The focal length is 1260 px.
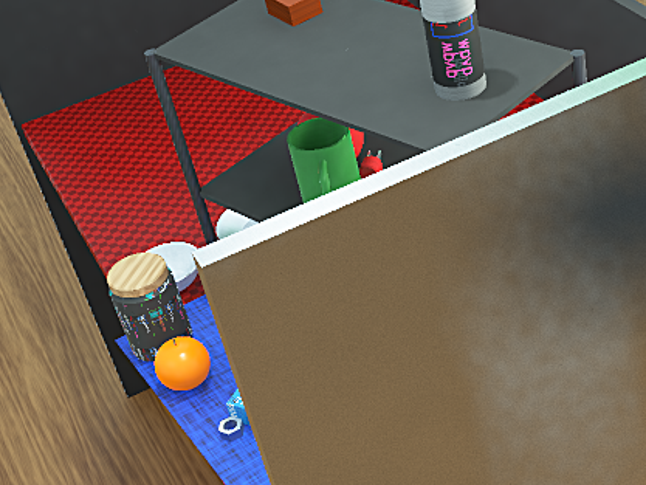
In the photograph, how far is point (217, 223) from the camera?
71.21 inches

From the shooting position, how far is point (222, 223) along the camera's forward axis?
1.81 m

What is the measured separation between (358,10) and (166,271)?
0.41 meters

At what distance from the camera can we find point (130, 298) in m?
1.56

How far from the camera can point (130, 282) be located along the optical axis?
61.41 inches

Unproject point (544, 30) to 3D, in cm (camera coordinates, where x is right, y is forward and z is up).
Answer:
(32.5, 183.9, 31.3)

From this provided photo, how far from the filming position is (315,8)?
143.1 cm

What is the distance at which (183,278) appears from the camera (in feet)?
5.57

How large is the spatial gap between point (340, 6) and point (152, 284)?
40.6 centimetres

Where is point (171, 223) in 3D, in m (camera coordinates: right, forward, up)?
(-0.220, 1.869, 0.027)

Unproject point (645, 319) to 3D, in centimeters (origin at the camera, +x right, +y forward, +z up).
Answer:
(26.6, 102.5, -6.4)

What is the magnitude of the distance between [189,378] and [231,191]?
23.1cm

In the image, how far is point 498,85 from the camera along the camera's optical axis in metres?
1.24

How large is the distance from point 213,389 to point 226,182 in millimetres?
254

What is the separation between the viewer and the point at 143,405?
254.9cm

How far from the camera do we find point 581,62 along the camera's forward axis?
49.55 inches
